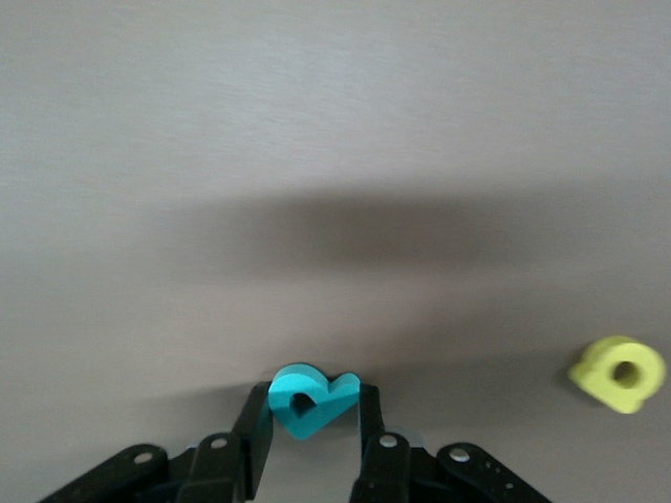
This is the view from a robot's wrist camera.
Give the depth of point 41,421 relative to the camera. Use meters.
0.164 m
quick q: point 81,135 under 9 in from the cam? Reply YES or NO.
YES
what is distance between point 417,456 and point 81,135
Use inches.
6.0 in
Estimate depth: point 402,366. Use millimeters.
154 mm
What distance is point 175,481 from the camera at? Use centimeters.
10.7 cm
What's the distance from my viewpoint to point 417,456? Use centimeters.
11.9 cm
